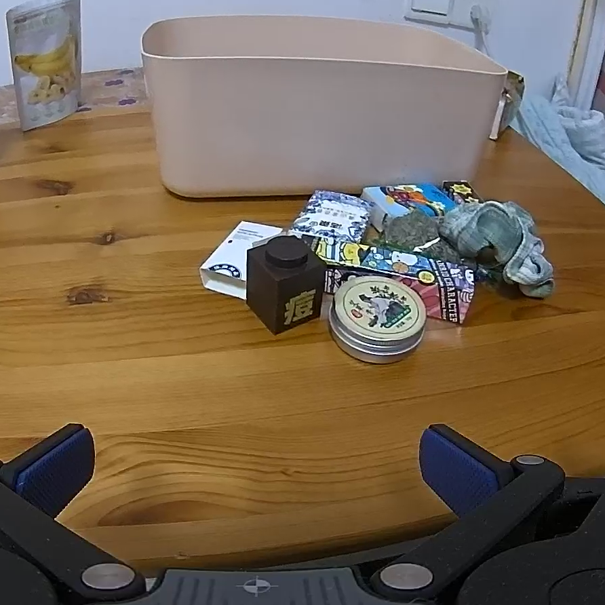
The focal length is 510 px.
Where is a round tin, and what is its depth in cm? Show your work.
Position in the image: (378, 319)
Opposite edges: (328, 313), (424, 326)
Size in the image = sqrt((424 - 328)^2 + (326 - 313)^2) = 97 px
True size: about 5.3 cm
Distance = focal length * true size / size in the image = 510 * 5.3 / 97 = 27.9 cm
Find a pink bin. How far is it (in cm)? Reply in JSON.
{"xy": [321, 116], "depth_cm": 34.1}
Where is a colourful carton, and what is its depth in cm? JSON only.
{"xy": [416, 272], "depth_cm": 29.3}
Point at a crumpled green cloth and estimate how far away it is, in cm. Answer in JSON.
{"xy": [497, 245], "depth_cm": 29.7}
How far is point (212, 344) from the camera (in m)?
0.277
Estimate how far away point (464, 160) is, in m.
0.385
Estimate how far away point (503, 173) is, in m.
0.468
